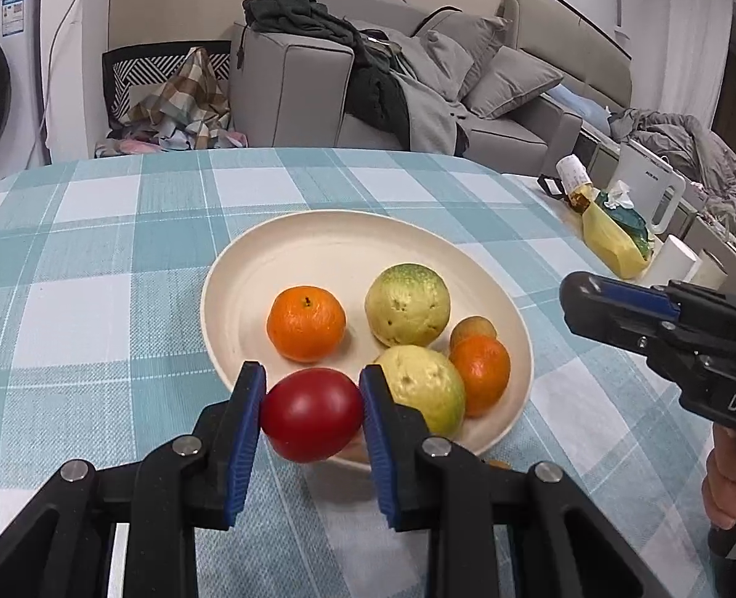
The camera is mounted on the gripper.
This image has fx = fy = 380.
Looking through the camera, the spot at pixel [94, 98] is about 981 mm away.
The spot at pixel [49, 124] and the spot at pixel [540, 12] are 3023 mm apart.
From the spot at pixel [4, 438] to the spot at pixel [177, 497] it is 175 mm.
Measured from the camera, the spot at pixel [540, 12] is 1968 mm away.
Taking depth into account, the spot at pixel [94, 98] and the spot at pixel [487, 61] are 1832 mm apart.
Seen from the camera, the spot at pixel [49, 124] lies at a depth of 756 mm.
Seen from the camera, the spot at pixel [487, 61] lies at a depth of 1616 mm.
